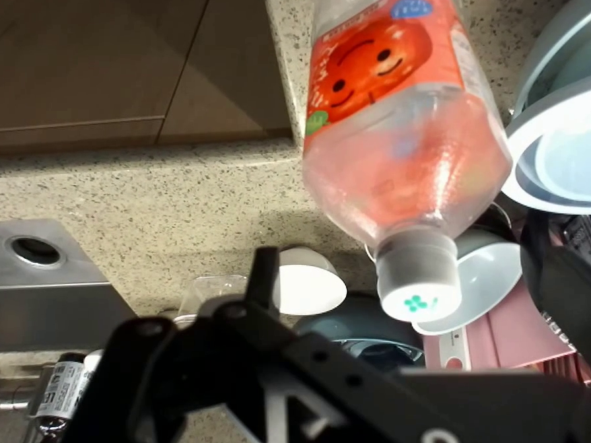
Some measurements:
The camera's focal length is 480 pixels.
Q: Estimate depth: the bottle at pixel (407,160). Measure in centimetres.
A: 19.1 centimetres.
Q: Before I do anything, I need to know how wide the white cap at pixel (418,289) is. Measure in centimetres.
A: 2.9 centimetres.
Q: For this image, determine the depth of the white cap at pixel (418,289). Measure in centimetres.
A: 17.3 centimetres.
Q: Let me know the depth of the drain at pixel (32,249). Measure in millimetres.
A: 976 millimetres.
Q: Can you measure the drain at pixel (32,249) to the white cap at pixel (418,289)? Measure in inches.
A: 40.0 inches.
